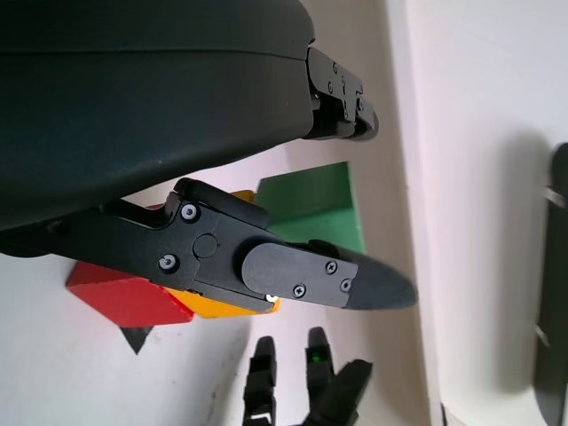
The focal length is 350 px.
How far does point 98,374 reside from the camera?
167 millimetres

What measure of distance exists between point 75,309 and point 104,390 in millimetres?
43

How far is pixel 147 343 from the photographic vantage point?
207 millimetres

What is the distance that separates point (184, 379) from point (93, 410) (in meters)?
0.083

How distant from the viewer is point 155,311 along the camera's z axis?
171 millimetres

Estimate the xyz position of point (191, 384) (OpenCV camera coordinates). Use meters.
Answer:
(-0.065, 0.124, 0.245)

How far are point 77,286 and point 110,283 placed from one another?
0.017 m

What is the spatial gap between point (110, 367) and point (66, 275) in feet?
0.177

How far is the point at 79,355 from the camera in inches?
6.24

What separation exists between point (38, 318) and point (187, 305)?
0.199ft

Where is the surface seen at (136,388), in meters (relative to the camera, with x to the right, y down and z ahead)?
(-0.081, 0.099, 0.191)

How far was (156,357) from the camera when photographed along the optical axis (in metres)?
0.213

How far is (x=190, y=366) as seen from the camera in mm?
248

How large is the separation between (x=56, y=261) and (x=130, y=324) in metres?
0.051

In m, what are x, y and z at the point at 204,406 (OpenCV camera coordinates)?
(-0.059, 0.147, 0.258)

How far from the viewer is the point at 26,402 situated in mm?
130

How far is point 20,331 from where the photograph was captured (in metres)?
0.134

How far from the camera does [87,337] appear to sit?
0.542 feet
